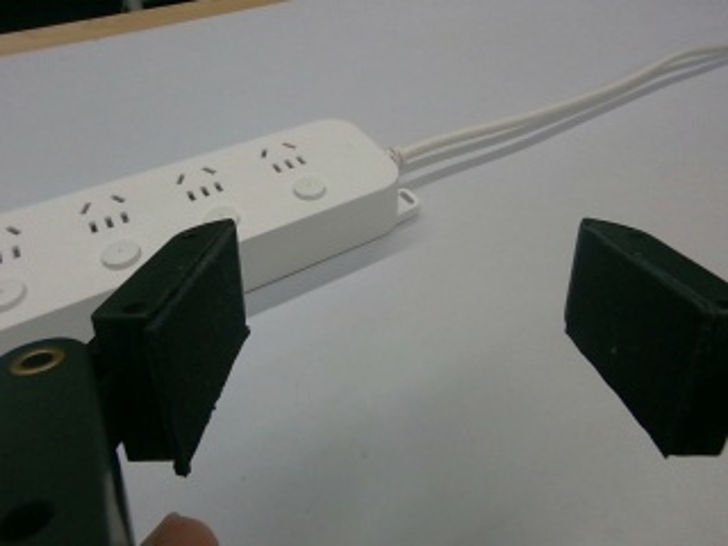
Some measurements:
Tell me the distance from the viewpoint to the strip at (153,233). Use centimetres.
It's 20.4 centimetres away.
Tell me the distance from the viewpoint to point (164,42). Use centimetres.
It's 39.9 centimetres away.
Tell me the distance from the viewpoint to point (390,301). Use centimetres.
It's 22.3 centimetres away.
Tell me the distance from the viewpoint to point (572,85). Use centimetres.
It's 36.7 centimetres away.
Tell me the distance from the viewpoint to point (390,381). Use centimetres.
It's 19.5 centimetres away.
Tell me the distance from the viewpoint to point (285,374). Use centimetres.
It's 19.6 centimetres away.
